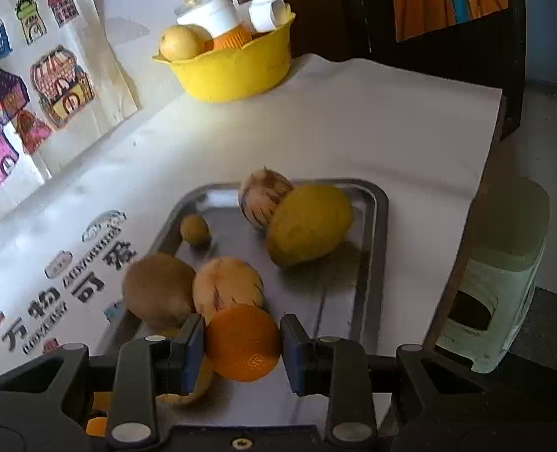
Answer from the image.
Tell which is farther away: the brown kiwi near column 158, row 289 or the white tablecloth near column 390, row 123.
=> white tablecloth
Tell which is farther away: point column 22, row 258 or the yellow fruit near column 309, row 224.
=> point column 22, row 258
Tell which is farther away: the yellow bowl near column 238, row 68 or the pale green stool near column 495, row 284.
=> pale green stool
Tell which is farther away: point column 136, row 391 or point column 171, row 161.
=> point column 171, row 161
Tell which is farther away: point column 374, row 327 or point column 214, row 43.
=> point column 214, row 43
